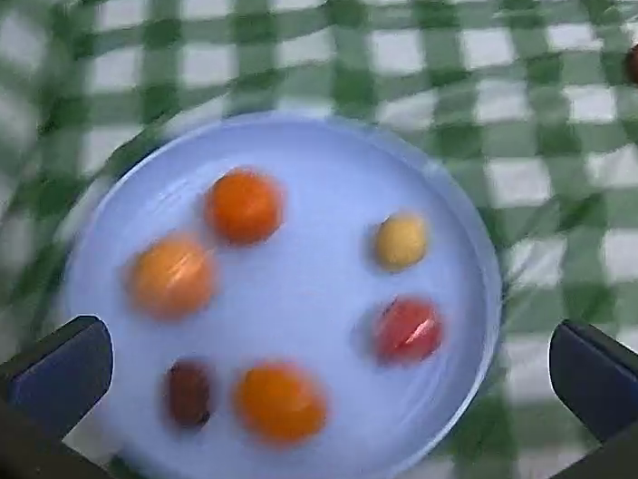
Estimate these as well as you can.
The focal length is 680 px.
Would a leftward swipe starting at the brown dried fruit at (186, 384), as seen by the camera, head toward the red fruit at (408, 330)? No.
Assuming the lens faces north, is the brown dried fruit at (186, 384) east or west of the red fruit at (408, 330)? West.
